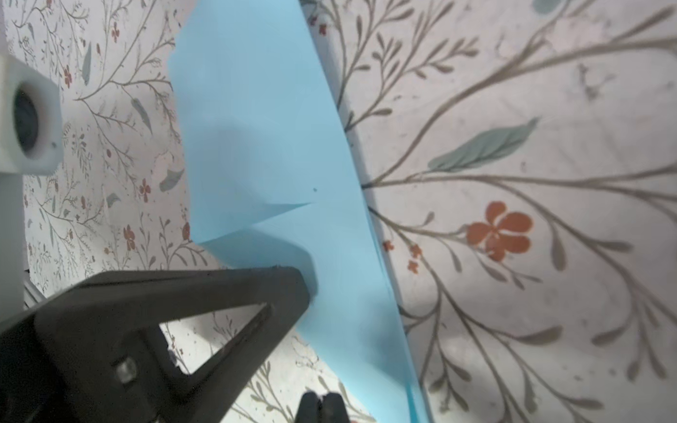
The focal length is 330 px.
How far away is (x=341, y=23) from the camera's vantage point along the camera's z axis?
4.55 inches

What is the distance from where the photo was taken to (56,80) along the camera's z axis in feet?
0.99

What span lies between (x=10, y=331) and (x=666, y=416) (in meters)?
0.16

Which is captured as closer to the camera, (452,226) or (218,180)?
(452,226)

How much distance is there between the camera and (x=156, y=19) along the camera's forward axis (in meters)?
0.19

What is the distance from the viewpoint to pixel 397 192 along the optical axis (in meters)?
0.11

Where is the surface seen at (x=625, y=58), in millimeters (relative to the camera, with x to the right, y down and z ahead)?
(62, -31, 74)

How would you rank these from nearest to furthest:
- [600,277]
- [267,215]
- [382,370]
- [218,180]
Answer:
[600,277], [382,370], [267,215], [218,180]

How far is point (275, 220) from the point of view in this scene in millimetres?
139

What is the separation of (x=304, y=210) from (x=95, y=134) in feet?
0.76

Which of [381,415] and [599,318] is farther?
[381,415]

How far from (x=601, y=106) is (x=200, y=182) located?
165 mm

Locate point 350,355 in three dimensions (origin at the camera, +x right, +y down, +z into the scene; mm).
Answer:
(4, 52, 122)

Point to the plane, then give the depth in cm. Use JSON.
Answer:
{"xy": [264, 120], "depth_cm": 13.8}

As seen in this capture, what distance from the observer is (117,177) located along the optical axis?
0.24 m

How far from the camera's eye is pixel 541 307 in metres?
0.09

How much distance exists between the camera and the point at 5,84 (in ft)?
0.29

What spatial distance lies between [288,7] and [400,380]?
0.13 metres
